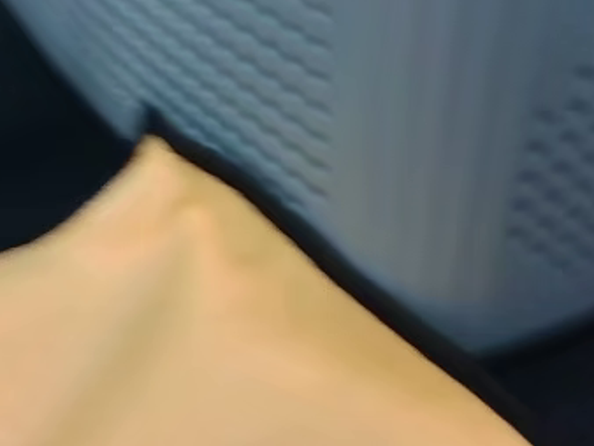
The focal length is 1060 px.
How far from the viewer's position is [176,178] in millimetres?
391

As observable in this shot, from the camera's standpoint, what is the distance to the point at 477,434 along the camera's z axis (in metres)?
0.329

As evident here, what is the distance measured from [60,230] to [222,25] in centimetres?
11.2

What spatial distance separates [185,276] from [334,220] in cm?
5.8

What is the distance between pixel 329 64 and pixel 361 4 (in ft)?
0.089

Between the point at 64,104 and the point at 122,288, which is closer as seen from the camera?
the point at 122,288

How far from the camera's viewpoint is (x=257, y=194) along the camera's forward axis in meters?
0.367

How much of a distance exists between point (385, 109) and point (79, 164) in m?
0.196

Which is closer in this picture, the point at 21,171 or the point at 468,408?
the point at 468,408

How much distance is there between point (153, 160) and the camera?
400 mm

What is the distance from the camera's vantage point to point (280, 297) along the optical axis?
0.356 metres

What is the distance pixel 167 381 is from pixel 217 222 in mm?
65

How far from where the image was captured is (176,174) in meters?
0.392

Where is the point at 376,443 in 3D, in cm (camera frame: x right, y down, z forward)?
(2.4, 6.7, 32.5)

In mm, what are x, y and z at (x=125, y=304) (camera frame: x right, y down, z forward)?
(-58, 28, 357)

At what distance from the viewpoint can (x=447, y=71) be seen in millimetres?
268

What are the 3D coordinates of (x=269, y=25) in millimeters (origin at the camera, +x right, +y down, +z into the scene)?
(-8, -57, 306)

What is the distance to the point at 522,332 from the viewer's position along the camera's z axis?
347 millimetres

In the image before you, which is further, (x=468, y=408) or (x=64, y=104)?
(x=64, y=104)

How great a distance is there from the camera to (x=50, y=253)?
38.0 centimetres

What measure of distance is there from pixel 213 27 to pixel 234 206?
0.072 m
